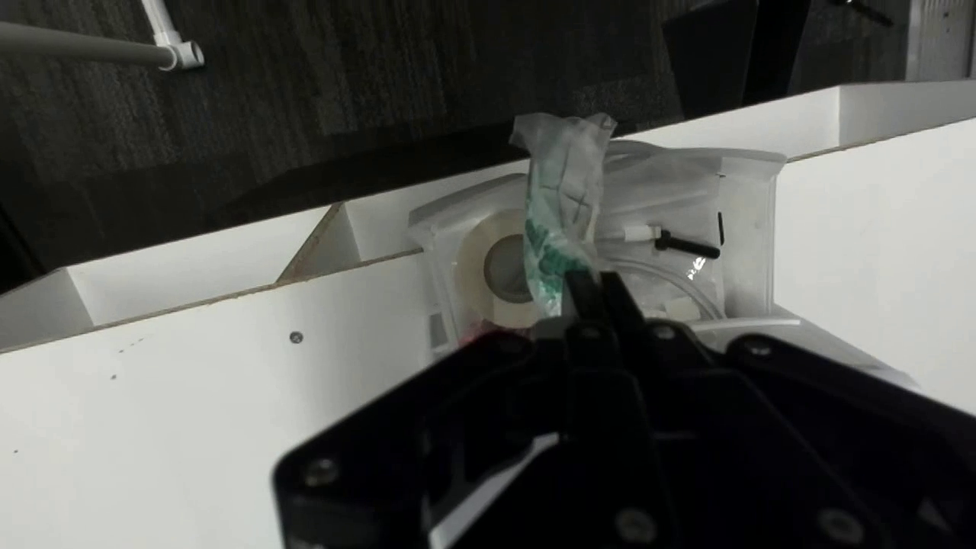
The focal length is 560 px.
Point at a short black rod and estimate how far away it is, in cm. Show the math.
Pixel: (690, 245)
Edge pixels: (655, 238), (720, 250)
Span in the image = √((720 - 655)² + (250 - 238)²) = 66 px
Real span ≈ 3.3 cm
Depth = focal length · real span / span in the image = 560 · 3.3 / 66 = 28.0 cm
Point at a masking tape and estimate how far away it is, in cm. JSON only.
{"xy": [474, 268], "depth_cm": 25.2}
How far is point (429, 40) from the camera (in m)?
1.034
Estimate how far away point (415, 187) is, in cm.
62.3
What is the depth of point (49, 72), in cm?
97.4
